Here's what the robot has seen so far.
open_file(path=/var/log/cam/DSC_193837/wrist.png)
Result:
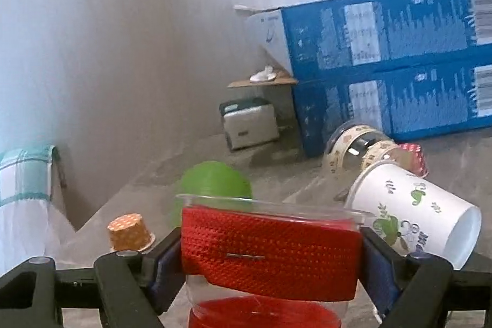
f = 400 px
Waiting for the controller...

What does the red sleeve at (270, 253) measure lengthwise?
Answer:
around 56 mm
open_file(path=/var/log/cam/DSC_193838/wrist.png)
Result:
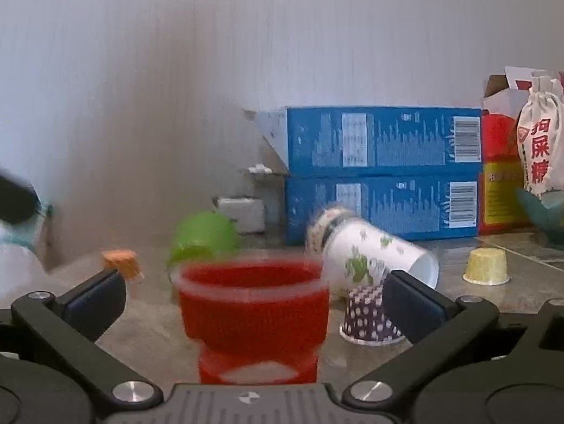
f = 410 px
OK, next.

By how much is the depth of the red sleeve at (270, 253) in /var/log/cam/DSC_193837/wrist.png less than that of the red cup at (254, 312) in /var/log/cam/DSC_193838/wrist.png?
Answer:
26 mm
